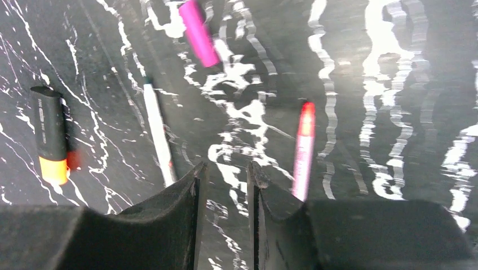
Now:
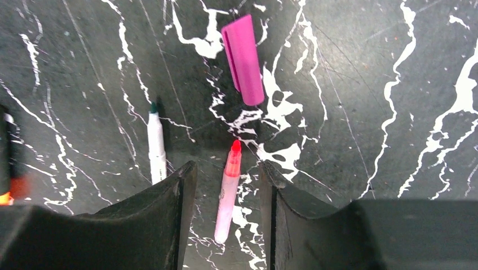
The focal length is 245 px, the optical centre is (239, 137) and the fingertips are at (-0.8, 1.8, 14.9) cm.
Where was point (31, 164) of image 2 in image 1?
[78, 137]
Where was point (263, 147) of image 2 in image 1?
[233, 105]
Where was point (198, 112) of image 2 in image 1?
[178, 81]
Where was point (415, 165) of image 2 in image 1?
[363, 110]
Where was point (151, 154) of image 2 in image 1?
[150, 120]
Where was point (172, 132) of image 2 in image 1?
[163, 100]
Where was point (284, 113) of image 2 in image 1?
[242, 73]
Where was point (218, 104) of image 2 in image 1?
[192, 72]
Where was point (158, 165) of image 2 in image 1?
[158, 130]
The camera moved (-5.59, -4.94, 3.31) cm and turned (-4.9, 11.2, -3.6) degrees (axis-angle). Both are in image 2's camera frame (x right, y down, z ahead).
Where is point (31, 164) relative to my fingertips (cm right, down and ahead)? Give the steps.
Same point in image 1: (78, 137)
Lens distortion: small
Without the rotation = (78, 137) rotated by (4.9, -11.2, 3.6) degrees = (-2, 100)
Parallax in y = 100 − 164 = -64 px
Pixels from centre = 100 − 137 = -37 px
Depth = (focal length × move down − pixels from centre × move ahead) / parallax = (245 × (-4.94) − (-37) × 3.31) / (-64) = (-1210.3 − (-122.47)) / (-64) = -1087.83 / (-64) = 17.0 cm
Right of the camera ≈ -14.6 cm
Down from the camera ≈ 1.9 cm
From the fingertips = (right, down, depth) − fingertips = (-14.6, 1.9, 17.0) − (-0.8, 1.8, 14.9) = (-13.8, 0.1, 2.1) cm
Between the fingers? no
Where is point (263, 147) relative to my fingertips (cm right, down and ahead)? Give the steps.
Same point in image 1: (233, 105)
Lens distortion: small
Without the rotation = (233, 105) rotated by (4.9, -11.2, 3.6) degrees = (187, 80)
Parallax in x = 187 − 263 = -76 px
Pixels from centre = 187 − 239 = -52 px
Depth = (focal length × move right − pixels from centre × move ahead) / parallax = (245 × (-5.59) − (-52) × 3.31) / (-76) = (-1369.55 − (-172.12)) / (-76) = -1197.43 / (-76) = 15.8 cm
Right of the camera = (x − centre x) × depth / focal length = (263 − 239) × 15.8 / 245 = 1.5 cm
Down from the camera = (y − centre y) × depth / focal length = (147 − 137) × 15.8 / 245 = 0.6 cm
From the fingertips = (right, down, depth) − fingertips = (1.5, 0.6, 15.8) − (-0.8, 1.8, 14.9) = (2.3, -1.2, 0.9) cm
Between the fingers? maybe
